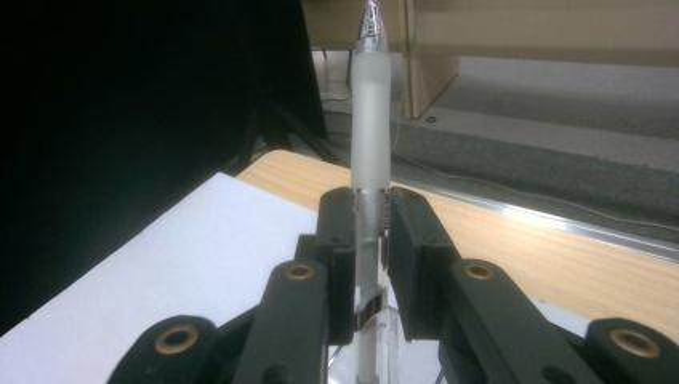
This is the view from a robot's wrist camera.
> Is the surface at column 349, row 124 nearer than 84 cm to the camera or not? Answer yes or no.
no
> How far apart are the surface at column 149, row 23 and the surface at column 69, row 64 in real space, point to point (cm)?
22.4 cm
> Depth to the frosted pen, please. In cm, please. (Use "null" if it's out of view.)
9.0 cm
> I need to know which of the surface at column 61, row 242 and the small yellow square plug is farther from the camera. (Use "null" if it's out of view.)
null
